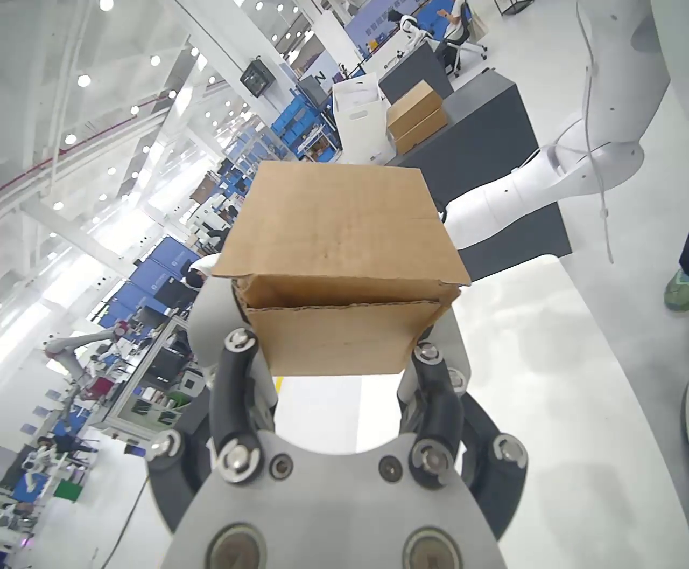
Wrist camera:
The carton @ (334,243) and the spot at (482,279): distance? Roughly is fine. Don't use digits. seventy-six centimetres
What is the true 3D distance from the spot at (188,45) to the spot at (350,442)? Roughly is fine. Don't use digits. nine hundred two centimetres
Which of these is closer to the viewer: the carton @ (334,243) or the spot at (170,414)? the carton @ (334,243)
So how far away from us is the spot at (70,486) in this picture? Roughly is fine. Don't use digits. four hundred thirty-four centimetres
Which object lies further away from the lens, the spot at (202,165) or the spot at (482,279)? the spot at (202,165)
